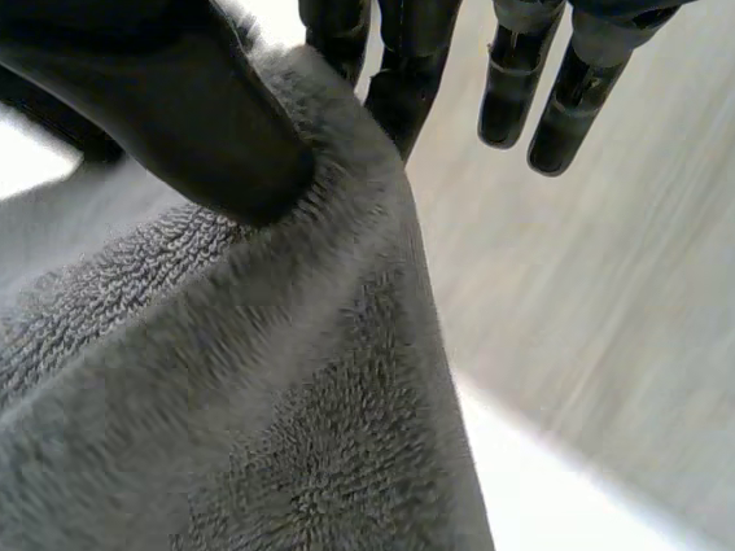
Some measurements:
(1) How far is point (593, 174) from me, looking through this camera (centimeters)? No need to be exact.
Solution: approximately 60 centimeters
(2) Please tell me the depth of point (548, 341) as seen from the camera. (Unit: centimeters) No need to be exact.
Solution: approximately 61 centimeters
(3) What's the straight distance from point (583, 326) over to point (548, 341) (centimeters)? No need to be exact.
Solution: approximately 4 centimeters
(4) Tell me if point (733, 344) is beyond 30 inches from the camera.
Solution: no
